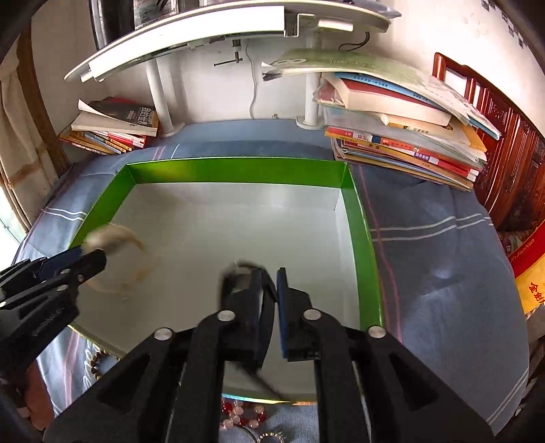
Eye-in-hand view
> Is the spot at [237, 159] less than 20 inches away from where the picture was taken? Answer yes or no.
yes
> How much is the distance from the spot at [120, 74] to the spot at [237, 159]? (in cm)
52.0 centimeters
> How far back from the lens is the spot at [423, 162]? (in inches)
10.6 inches
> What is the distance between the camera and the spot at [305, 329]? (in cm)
7.3 centimeters
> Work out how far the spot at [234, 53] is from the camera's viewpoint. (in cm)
34.9 centimeters
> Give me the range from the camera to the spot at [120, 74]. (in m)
0.353 meters
